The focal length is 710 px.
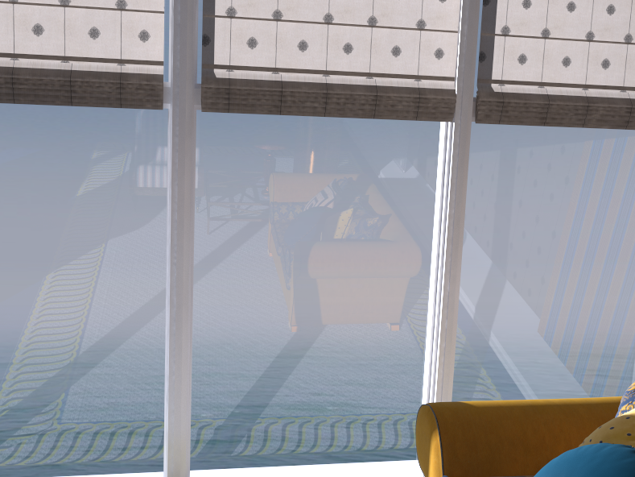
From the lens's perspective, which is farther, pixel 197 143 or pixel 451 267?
pixel 197 143

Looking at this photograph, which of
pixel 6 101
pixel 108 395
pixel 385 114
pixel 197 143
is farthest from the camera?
pixel 197 143

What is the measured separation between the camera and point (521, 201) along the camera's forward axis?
89.5 feet

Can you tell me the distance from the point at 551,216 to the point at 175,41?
2562cm

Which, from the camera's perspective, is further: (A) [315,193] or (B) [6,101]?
(A) [315,193]

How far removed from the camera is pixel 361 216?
87.3ft

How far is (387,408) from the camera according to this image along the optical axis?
26.6 meters

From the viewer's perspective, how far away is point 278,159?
86.4ft

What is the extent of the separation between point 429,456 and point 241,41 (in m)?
2.23

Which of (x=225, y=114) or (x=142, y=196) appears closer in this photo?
(x=142, y=196)

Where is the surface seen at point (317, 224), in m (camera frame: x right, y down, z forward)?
(0.00, -0.52, 26.23)

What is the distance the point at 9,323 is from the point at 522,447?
2294cm

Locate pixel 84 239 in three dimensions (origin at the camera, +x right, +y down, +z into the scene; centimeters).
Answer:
(-778, 4, 2386)

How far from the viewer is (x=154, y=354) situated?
959 inches

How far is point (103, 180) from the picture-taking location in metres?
24.4

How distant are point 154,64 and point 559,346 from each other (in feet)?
85.2

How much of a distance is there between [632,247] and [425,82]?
25905 mm

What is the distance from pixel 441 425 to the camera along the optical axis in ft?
8.06

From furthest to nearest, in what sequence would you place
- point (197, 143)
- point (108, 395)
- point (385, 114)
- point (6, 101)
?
point (197, 143)
point (108, 395)
point (385, 114)
point (6, 101)

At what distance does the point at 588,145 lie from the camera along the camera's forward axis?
27584 millimetres

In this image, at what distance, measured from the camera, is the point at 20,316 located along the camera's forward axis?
75.1ft

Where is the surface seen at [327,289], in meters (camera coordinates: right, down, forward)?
(0.38, 1.86, 26.09)

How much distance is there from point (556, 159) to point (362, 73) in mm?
25491
